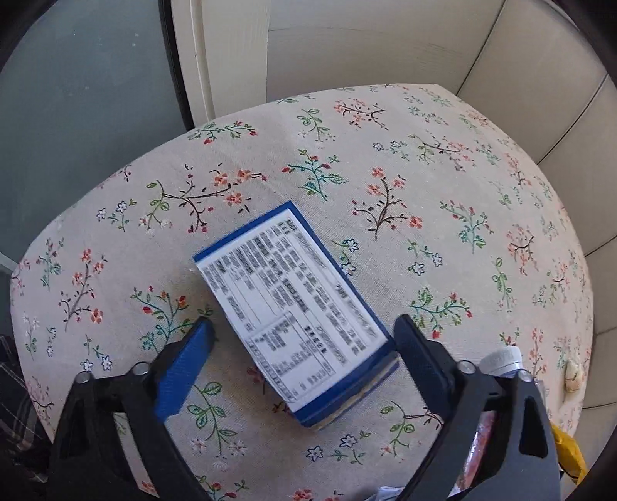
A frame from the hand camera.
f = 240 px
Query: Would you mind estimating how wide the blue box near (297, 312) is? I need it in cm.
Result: My estimate is 5.2 cm.
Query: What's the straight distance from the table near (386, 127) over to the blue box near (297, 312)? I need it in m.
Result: roughly 0.184 m
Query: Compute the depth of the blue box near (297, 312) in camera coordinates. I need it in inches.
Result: Somewhere near 3.8 in.
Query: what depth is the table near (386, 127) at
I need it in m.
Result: The depth is 0.186 m.
